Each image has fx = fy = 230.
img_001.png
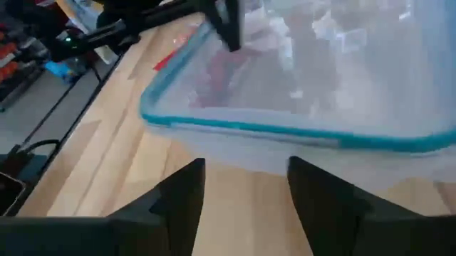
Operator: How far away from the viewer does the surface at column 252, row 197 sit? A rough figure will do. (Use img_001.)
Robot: 18 centimeters, roughly.
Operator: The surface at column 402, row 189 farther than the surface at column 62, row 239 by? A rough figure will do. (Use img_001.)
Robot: It's 11 centimeters farther away.
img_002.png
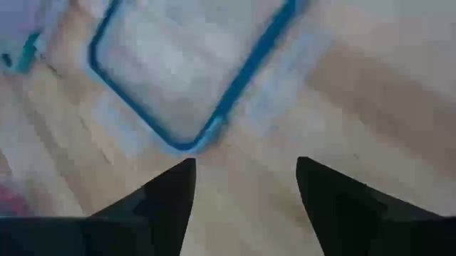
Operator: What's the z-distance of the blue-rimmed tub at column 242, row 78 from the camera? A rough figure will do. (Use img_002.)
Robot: It's roughly 16 centimeters from the lens.
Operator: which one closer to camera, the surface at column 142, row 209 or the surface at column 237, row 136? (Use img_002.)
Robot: The surface at column 142, row 209 is closer.
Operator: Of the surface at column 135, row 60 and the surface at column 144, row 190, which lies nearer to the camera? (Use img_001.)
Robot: The surface at column 144, row 190 is nearer.
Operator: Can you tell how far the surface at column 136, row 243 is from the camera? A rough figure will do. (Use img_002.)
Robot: The surface at column 136, row 243 sits about 5 centimeters away.
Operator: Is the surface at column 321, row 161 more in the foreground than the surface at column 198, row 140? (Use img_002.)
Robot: yep
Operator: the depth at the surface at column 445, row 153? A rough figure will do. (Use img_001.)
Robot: Estimated at 15 centimeters.
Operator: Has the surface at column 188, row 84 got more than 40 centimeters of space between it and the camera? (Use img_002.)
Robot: nope
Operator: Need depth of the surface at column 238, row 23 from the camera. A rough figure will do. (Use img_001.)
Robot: I'd estimate 21 centimeters.
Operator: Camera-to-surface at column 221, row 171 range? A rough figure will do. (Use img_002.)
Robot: About 16 centimeters from the camera.
